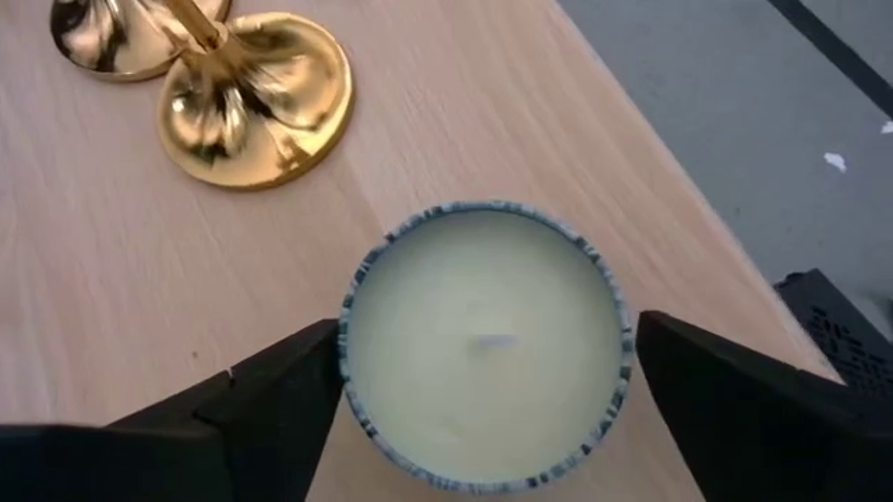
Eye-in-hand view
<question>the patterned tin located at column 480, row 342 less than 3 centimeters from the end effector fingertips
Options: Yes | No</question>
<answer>Yes</answer>
